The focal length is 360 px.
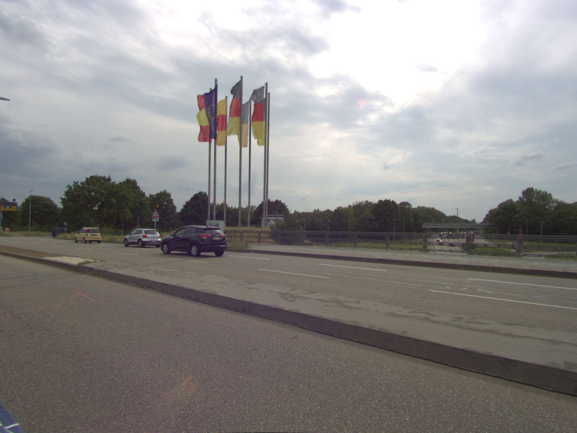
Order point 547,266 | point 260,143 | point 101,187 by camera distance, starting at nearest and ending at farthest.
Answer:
point 547,266 → point 260,143 → point 101,187

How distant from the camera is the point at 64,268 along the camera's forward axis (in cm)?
986

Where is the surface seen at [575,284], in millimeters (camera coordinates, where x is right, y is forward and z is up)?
(7863, 10360, -1809)

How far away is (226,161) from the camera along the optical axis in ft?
170

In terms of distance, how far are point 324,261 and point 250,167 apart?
126ft

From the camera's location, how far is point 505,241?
59.0 feet

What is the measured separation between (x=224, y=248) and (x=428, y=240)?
1128 centimetres

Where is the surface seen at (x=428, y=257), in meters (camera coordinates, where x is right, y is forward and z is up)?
(6.26, 16.61, -1.81)

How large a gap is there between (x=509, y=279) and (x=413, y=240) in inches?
389

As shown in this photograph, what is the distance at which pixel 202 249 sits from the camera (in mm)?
17647

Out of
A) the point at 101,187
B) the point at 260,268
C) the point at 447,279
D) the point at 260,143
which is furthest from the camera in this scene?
the point at 101,187

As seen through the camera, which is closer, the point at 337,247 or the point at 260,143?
the point at 337,247

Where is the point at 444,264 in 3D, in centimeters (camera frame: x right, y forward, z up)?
(645, 1538, -194)

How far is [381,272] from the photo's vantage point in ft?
38.3

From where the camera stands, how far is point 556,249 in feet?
55.4

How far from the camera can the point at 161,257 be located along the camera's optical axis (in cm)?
1504

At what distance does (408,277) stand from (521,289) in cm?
269

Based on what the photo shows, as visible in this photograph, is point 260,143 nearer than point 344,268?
No

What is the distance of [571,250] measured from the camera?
16.5m

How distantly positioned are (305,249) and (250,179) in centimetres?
3238

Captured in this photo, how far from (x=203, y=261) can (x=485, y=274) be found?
9.82 m

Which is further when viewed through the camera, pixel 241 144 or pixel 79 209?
pixel 79 209

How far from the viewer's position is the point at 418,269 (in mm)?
13272
